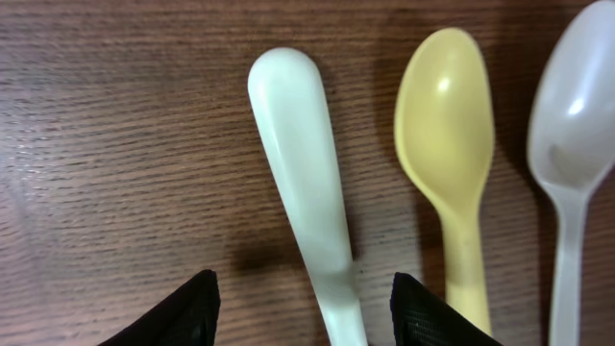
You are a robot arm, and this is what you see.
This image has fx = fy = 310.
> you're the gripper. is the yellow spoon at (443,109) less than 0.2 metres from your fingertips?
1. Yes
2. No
1
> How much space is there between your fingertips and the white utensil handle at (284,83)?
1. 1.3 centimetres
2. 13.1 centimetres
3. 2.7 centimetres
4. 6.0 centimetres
4
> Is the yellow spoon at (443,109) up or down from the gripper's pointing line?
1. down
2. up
2
